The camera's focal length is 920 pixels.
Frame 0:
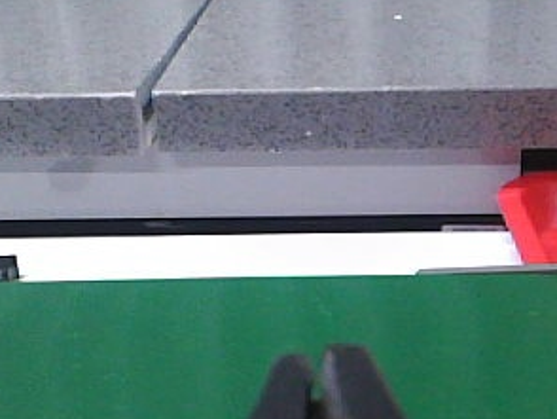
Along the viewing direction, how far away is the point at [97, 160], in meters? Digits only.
0.552
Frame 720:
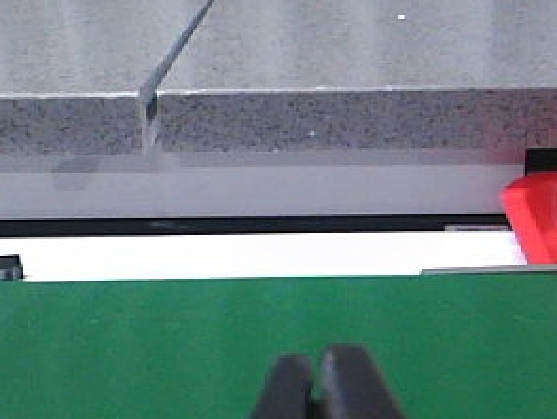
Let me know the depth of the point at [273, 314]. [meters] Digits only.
0.353
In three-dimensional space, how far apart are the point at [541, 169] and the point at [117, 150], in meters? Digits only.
0.244
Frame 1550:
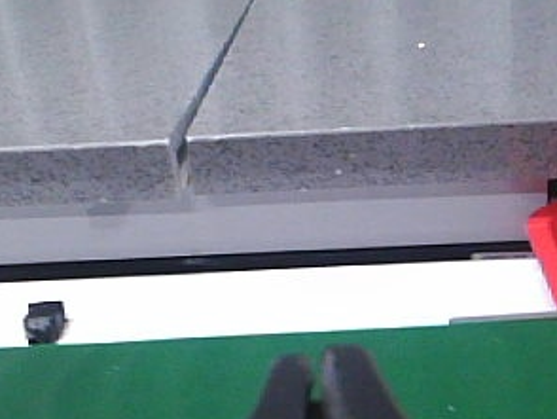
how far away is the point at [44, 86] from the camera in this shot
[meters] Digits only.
0.651
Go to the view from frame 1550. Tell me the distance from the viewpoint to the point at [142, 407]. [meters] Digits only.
0.362
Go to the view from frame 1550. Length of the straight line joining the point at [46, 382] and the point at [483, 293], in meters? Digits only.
0.258
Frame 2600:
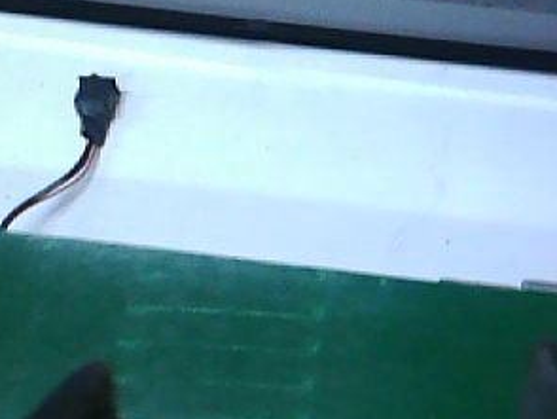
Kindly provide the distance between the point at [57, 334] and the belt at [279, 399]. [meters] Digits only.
0.091
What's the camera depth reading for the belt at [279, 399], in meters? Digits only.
0.347
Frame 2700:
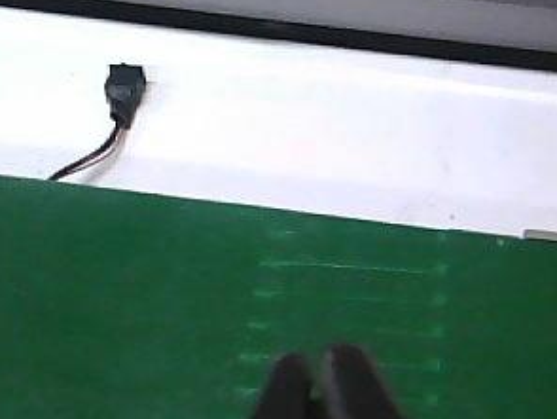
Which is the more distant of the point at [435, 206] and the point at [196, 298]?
point at [435, 206]
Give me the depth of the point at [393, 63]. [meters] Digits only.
0.550
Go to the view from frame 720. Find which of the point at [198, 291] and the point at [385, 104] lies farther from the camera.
point at [385, 104]
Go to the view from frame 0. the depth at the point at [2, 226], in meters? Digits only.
0.582
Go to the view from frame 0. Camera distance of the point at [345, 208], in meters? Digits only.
0.558
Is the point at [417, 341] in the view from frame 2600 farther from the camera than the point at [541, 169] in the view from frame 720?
no
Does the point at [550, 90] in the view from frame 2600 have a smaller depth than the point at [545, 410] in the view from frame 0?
no
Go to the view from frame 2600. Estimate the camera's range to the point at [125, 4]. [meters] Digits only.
0.538
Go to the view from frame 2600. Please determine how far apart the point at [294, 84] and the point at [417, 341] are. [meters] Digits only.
0.201
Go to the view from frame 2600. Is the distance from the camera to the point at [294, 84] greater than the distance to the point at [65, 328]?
yes
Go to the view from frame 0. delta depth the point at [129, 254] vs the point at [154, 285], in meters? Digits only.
0.170
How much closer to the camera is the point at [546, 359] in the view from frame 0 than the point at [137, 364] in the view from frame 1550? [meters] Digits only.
0.067
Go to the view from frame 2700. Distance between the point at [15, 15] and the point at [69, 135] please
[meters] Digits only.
0.105
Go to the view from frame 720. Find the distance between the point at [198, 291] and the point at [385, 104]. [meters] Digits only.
0.191
